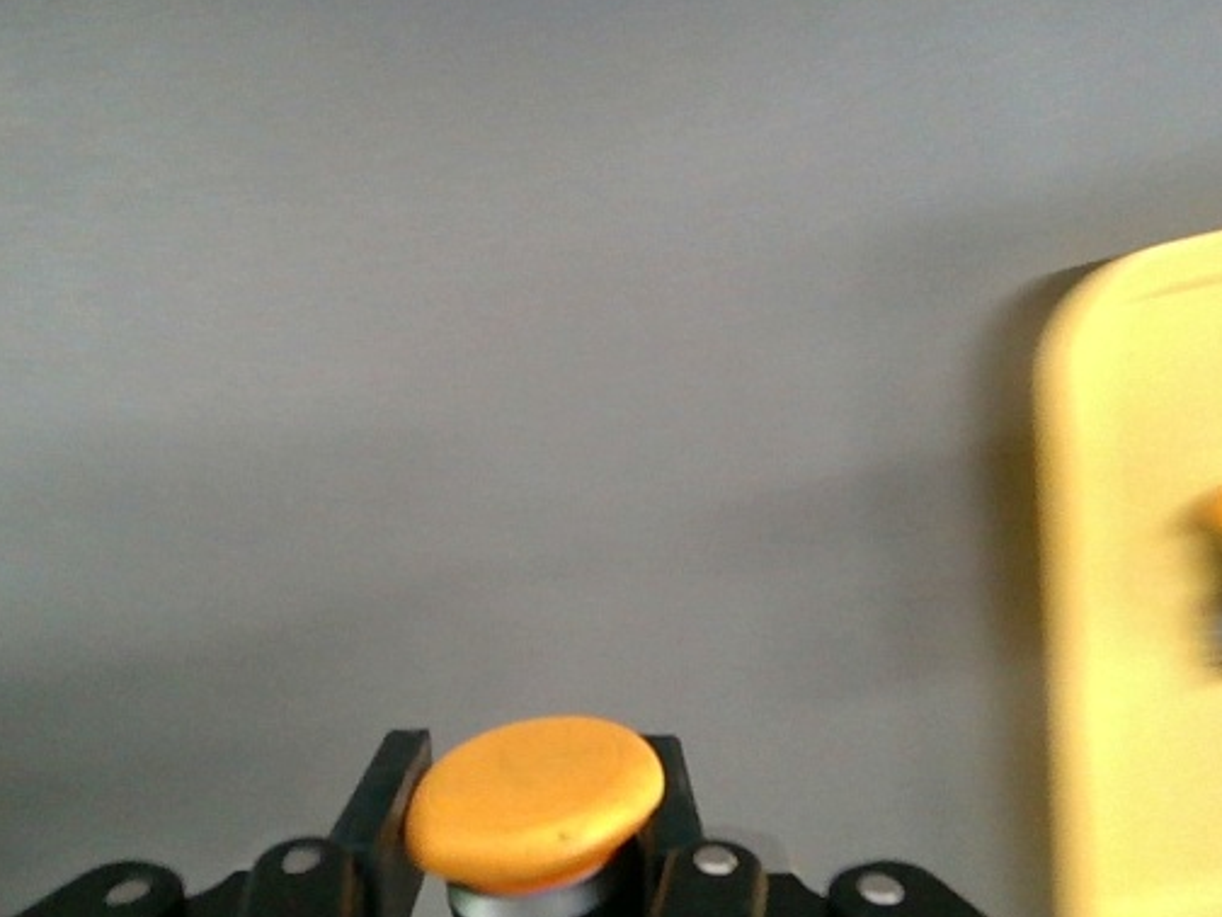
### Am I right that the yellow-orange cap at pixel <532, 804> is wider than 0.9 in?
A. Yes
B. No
A

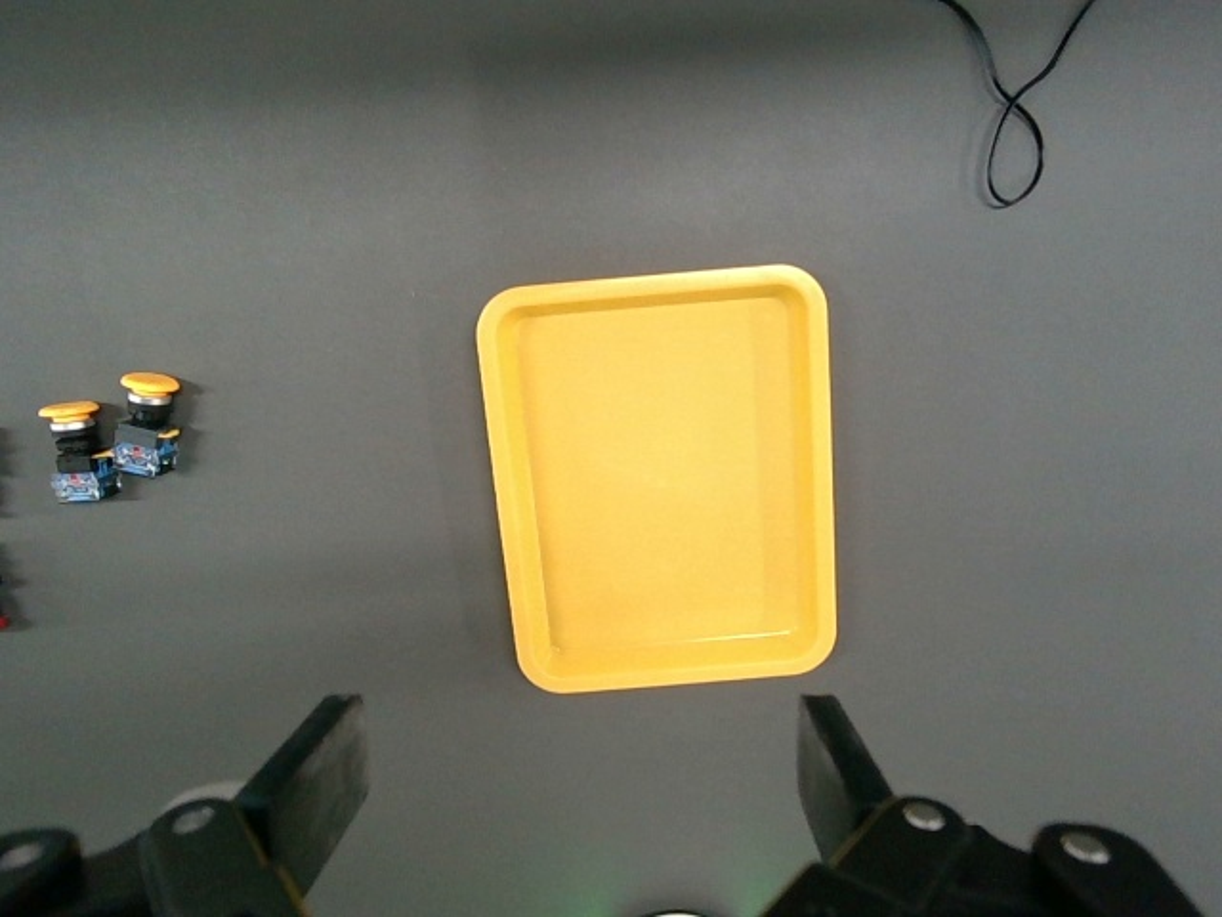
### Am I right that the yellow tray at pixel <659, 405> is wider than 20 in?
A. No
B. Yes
A

